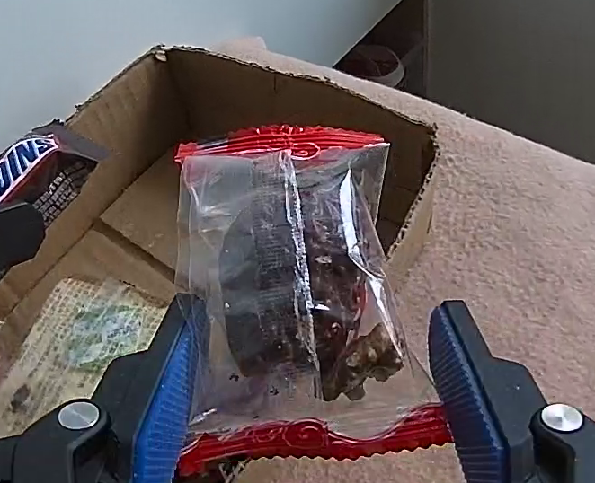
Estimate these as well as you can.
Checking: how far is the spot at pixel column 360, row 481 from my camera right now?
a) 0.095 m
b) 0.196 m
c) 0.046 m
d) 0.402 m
b
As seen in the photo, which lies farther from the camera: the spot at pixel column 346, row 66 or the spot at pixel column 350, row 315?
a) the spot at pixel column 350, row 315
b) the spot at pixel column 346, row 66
b
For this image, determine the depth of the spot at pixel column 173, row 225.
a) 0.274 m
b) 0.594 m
a
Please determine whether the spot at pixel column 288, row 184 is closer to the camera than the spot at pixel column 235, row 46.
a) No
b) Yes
b
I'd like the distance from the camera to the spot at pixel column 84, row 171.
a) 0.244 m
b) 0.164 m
b
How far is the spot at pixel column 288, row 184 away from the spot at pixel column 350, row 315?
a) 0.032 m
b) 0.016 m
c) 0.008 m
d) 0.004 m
a
